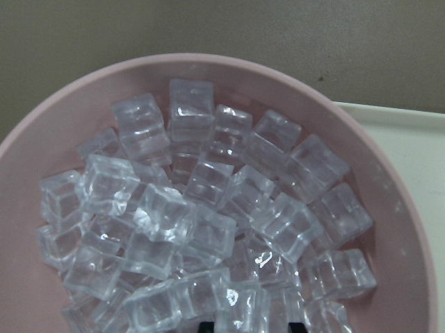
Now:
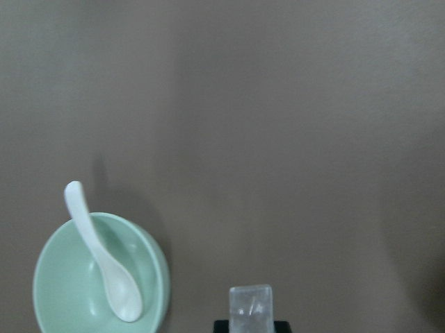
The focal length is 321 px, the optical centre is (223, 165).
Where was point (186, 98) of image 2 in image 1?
out of view
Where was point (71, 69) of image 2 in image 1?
out of view
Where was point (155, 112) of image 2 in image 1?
out of view
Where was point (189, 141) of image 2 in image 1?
out of view
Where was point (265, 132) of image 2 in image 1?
out of view
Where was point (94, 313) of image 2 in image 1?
out of view
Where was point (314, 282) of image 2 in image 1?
out of view
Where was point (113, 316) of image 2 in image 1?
out of view
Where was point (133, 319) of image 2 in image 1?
out of view
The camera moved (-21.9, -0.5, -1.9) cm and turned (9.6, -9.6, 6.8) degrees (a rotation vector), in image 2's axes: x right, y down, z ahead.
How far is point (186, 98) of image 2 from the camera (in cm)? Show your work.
In image 1: out of view, so can't triangulate
Depth: about 34.9 cm
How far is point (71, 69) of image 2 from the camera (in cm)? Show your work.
In image 1: out of view, so can't triangulate
Depth: about 40.1 cm
